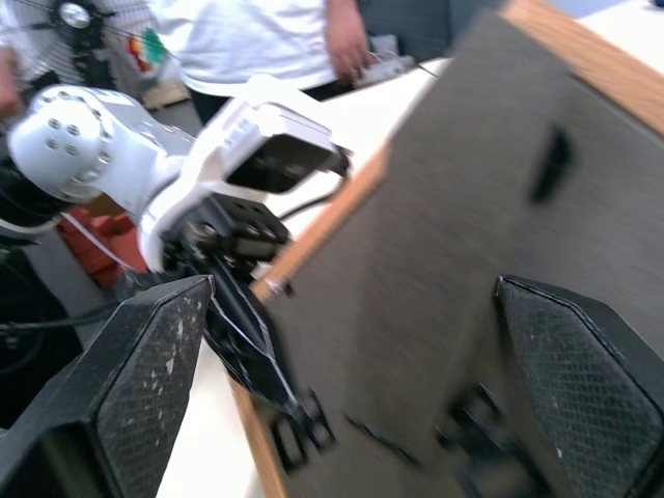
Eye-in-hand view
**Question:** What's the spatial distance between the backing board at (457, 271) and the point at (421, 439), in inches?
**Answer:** Straight line: 1.9in.

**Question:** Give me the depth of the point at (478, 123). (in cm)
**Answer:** Roughly 9.9cm from the viewpoint.

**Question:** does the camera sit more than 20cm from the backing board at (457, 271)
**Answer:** No

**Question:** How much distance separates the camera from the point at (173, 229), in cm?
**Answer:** It's roughly 18.4cm from the lens.

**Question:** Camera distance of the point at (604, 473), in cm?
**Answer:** About 6.4cm from the camera.

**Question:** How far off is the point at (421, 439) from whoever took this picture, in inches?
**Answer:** It's about 4.4in away.

